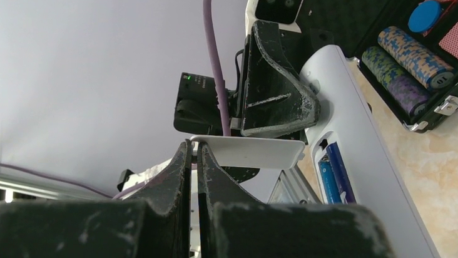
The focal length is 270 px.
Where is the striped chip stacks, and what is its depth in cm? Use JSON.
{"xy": [415, 57], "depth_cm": 40.2}
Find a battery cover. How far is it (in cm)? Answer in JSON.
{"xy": [251, 151], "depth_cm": 15.1}
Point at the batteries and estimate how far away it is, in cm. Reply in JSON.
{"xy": [332, 178], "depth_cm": 13.4}
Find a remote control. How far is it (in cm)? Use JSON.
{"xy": [370, 158], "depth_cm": 11.9}
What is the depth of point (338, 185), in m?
0.127
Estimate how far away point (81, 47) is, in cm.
69.1
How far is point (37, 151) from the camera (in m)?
0.798
